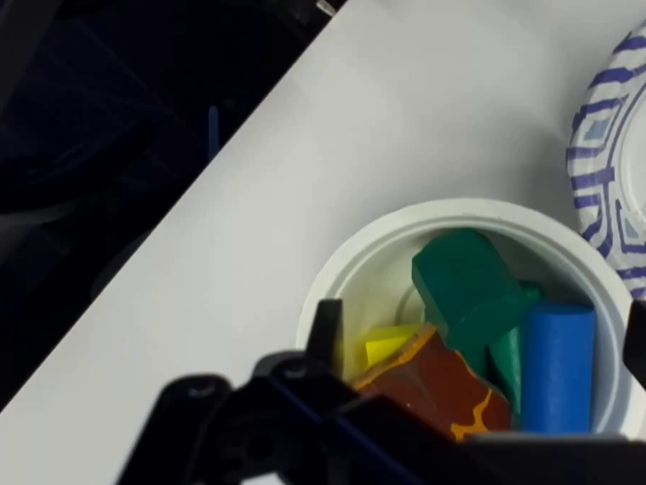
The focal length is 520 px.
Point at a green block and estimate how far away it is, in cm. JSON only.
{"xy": [462, 275], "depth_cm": 23.7}
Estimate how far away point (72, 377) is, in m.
0.351
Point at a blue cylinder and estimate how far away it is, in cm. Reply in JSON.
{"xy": [558, 370], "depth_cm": 24.5}
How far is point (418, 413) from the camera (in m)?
0.257
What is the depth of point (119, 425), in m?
0.353
